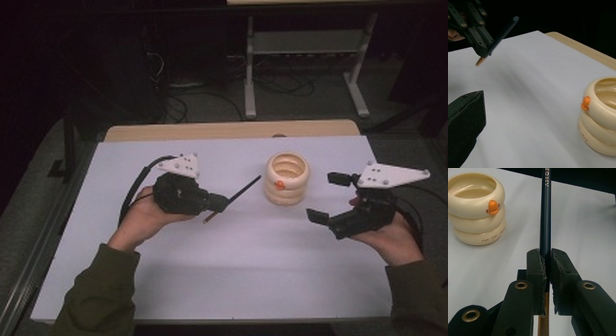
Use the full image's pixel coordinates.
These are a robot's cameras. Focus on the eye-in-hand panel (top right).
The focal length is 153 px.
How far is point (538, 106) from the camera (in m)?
0.337
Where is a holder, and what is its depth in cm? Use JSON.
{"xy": [609, 115], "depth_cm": 19.6}
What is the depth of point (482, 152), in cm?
25.6
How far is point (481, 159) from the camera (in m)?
0.248
